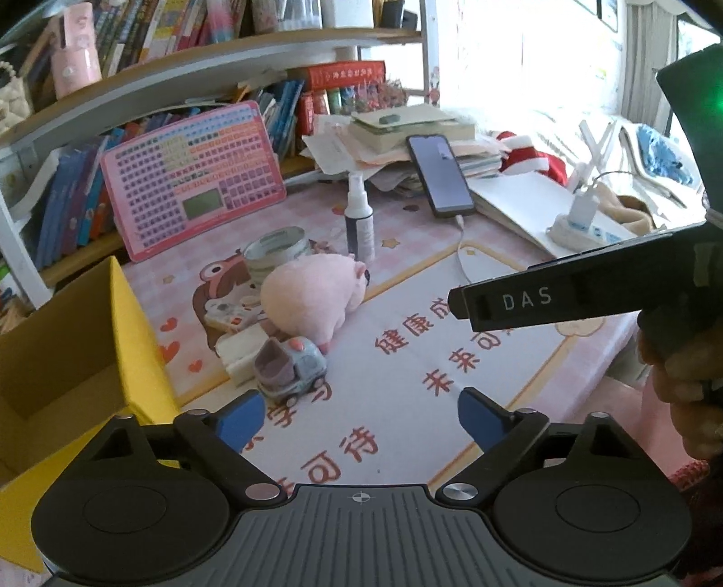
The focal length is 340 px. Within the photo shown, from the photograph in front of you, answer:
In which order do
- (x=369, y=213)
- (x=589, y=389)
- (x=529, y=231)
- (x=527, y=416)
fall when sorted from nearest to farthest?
(x=527, y=416) → (x=589, y=389) → (x=369, y=213) → (x=529, y=231)

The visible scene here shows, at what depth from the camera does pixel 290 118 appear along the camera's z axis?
2.049 ft

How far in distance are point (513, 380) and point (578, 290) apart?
218 mm

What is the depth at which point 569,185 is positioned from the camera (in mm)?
932

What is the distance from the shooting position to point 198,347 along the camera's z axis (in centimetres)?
33.3

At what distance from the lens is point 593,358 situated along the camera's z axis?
28.8 cm

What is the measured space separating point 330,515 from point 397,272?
1.210ft

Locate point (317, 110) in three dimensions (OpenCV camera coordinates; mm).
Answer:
(-110, -480, 702)

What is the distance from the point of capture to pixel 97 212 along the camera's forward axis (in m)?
0.475

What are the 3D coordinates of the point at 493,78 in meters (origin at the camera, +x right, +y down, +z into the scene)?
(0.555, -0.995, 1.109)

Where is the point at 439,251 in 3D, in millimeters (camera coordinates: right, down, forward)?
(102, -79, 441)

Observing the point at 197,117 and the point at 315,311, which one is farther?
the point at 197,117

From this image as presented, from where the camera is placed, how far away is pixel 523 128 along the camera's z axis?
108.4 cm

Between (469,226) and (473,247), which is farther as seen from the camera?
(469,226)

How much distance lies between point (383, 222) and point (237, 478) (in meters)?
0.486

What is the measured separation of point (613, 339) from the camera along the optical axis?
0.303 m

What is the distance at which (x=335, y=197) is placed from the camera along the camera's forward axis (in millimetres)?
600

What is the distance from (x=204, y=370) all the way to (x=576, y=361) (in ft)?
1.231

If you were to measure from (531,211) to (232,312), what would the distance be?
0.468m

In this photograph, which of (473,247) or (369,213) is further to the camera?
(473,247)

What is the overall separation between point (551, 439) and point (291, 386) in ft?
0.723

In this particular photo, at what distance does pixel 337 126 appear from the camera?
2.125ft

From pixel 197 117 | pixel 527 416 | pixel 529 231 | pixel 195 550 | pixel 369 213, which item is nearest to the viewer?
pixel 195 550
